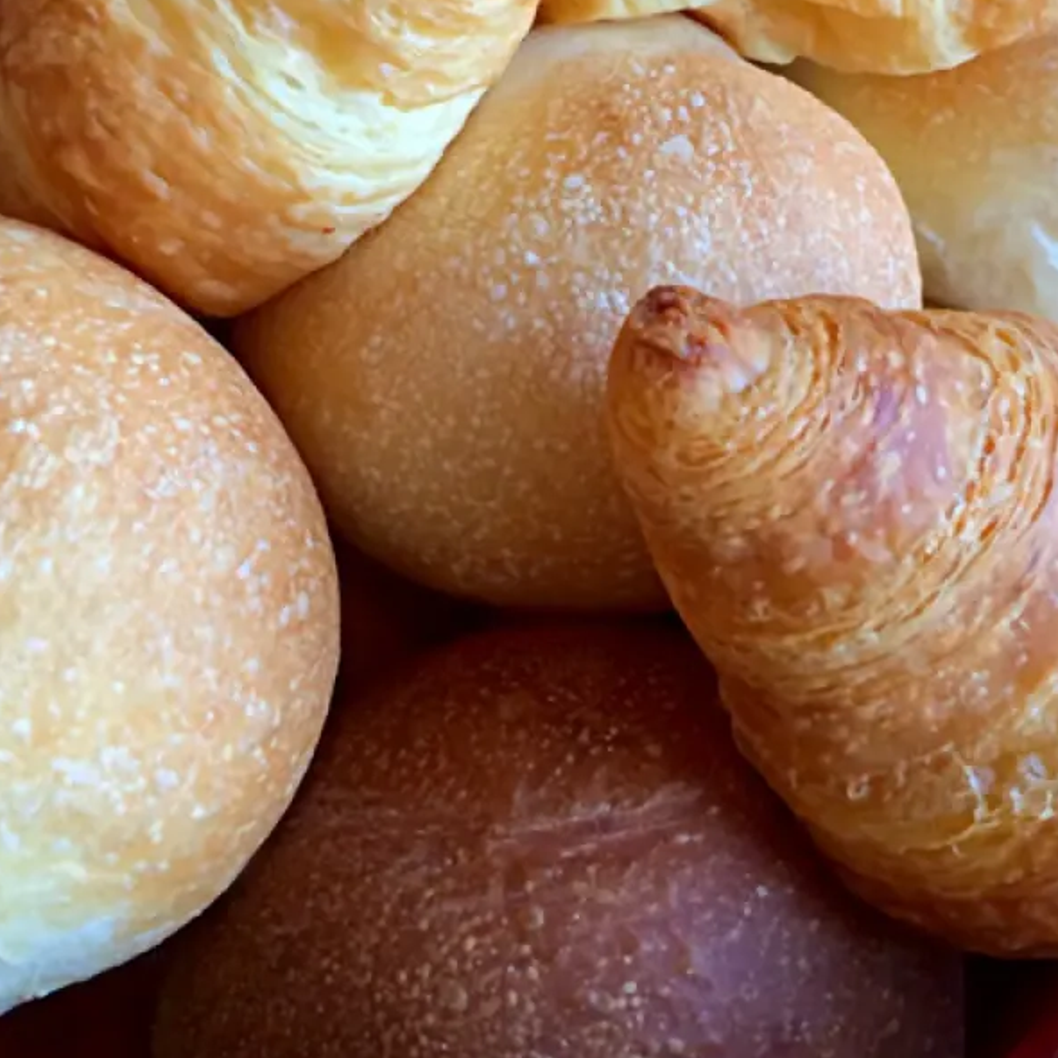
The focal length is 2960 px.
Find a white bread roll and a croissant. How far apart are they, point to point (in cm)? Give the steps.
White bread roll: at (551, 296), depth ≈ 36.2 cm
Croissant: at (987, 605), depth ≈ 32.5 cm
Gap across the image ≈ 5.8 cm
Depth gap = 36.2 - 32.5 = 3.7 cm
Straight-line distance = √(gap across the image² + depth gap²) = √(5.8² + 3.7²) = 6.9 cm
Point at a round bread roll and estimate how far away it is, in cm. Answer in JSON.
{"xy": [540, 1001], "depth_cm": 33.1}
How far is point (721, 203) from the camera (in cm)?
36.5
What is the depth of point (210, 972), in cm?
35.0
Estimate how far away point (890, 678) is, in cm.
32.5
